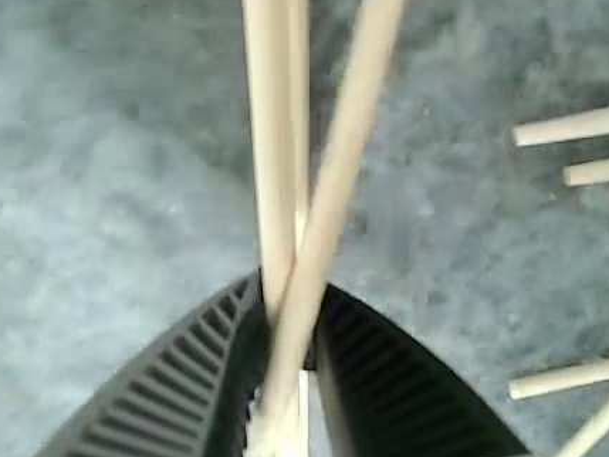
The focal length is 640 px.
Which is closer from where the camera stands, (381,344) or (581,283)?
(381,344)

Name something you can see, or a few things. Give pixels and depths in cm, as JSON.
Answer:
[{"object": "grey mat", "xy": [61, 125], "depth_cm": 13.5}]

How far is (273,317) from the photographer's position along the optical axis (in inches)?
4.88

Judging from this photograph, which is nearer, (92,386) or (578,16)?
(578,16)

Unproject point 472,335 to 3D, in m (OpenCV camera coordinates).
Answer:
(0.048, 0.030, 0.180)

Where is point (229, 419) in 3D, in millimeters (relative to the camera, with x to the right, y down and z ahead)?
(-11, 29, 100)

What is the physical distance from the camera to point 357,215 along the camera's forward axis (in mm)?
153

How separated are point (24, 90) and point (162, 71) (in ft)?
0.089

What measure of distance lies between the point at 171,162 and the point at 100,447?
0.069m

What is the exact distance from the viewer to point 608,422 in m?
0.204

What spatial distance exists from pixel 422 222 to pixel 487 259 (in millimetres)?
23

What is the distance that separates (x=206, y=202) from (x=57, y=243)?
0.119 feet

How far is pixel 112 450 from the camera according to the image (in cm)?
8.7

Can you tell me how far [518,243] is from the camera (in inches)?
6.36

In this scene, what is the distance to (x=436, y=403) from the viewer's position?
0.095m

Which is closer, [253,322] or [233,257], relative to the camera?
[253,322]

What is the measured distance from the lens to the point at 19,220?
14.8cm

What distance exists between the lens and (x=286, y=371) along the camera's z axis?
0.123m
